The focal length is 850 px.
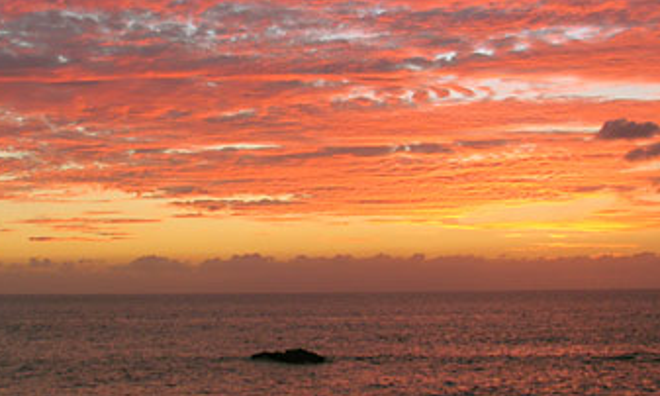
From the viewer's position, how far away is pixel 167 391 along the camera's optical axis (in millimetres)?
49378

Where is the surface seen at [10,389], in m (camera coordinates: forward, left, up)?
(49.25, 19.09, -11.48)

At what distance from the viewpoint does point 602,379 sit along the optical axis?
186 feet

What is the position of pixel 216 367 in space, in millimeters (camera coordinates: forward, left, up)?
(67373, 9078, -13557)

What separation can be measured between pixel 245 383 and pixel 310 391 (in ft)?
22.0

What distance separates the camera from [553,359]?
246ft

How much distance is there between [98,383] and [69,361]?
1882 cm

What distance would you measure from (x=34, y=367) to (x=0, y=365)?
146 inches

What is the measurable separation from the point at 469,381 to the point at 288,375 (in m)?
12.6

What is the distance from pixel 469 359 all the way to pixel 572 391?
25430 mm

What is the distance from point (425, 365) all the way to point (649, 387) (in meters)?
21.2

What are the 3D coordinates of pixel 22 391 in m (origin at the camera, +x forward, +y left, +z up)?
(48.24, 17.98, -11.34)

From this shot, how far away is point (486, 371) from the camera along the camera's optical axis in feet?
209

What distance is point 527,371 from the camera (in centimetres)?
6374

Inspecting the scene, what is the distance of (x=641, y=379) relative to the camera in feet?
184

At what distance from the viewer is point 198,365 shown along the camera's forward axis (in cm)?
6882

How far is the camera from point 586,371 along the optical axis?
2482 inches

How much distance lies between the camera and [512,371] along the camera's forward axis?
2515 inches
